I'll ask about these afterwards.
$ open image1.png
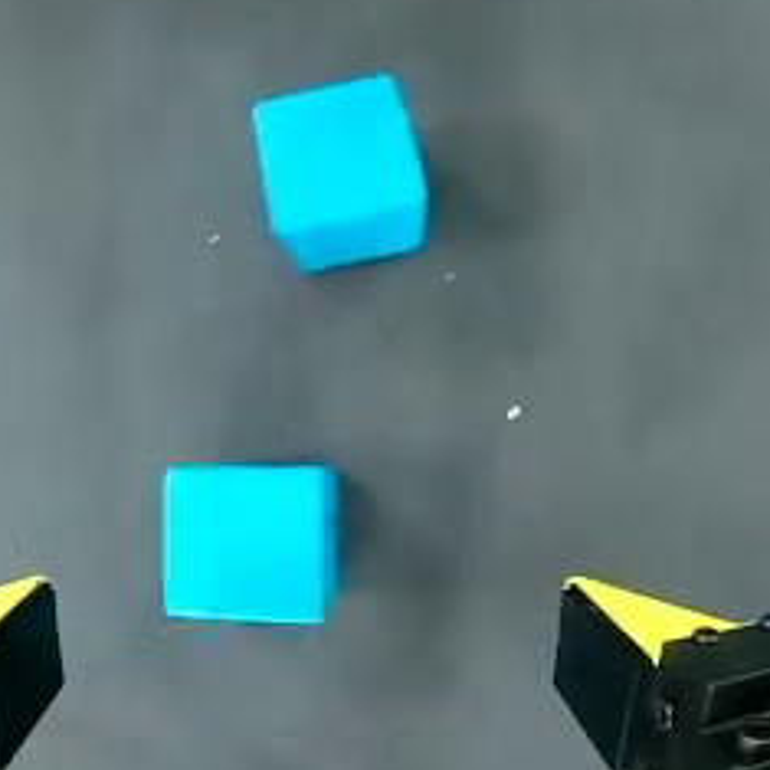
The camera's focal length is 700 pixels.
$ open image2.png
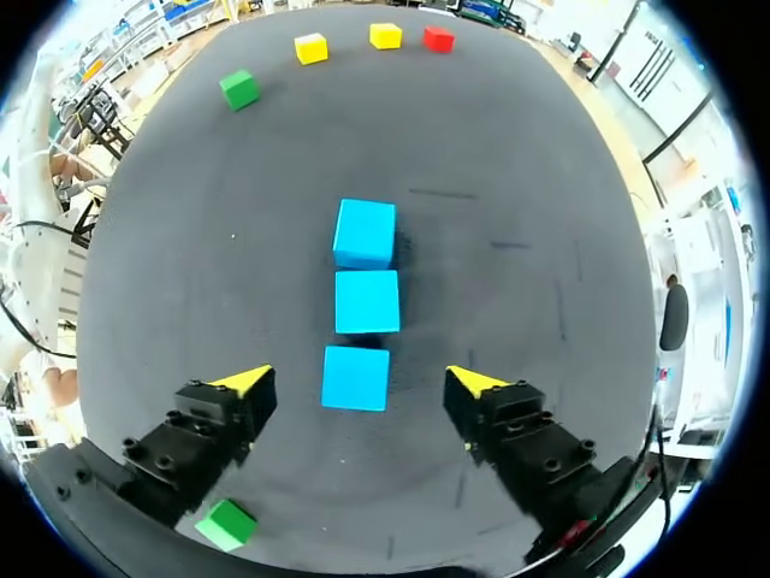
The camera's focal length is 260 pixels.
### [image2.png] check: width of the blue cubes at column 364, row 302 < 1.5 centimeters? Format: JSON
{"answer": false}

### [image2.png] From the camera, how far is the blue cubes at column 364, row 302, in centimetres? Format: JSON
{"answer_cm": 11.9}

